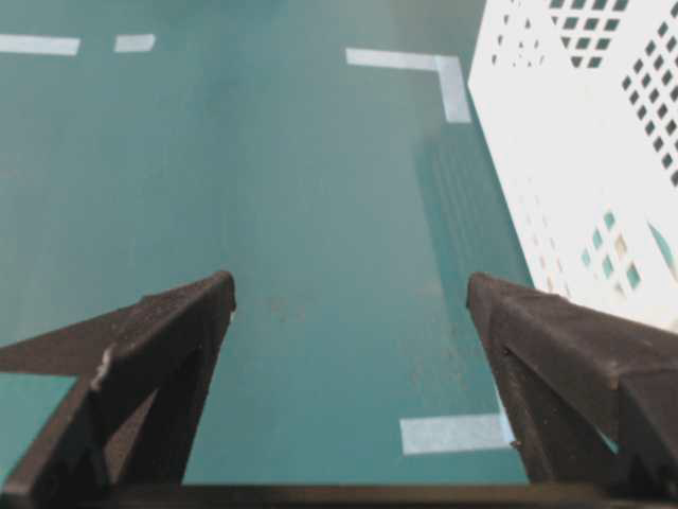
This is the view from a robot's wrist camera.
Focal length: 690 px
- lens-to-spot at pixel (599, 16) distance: 47.6 centimetres
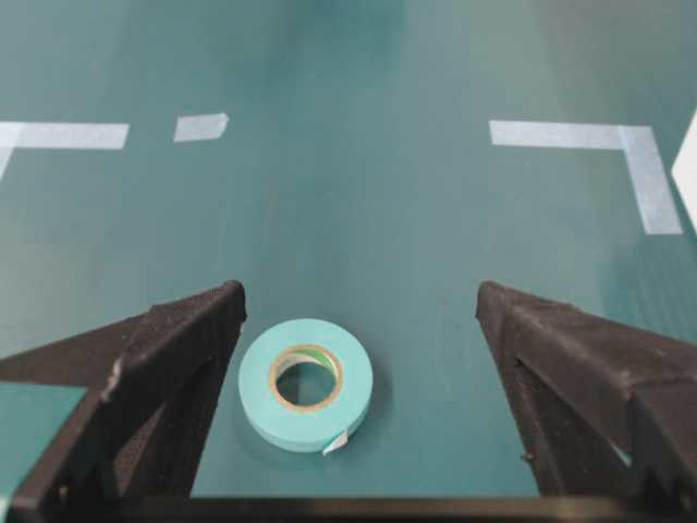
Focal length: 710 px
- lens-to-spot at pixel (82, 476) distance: 8.1 centimetres
